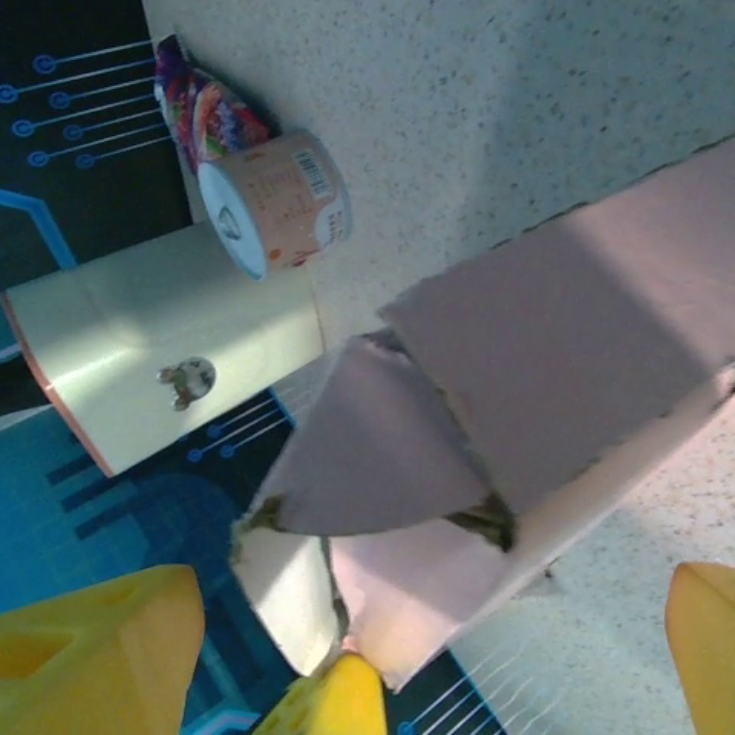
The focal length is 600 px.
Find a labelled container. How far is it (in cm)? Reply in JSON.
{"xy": [277, 205], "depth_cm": 33.7}
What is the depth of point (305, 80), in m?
0.332
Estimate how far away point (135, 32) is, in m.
0.546
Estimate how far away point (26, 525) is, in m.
0.752
